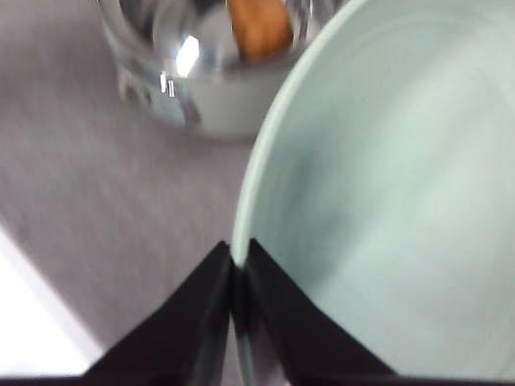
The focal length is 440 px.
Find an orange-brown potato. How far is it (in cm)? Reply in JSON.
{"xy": [261, 27], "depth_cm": 38.5}
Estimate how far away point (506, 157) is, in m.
0.18
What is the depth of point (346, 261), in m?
0.16
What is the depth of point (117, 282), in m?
0.41
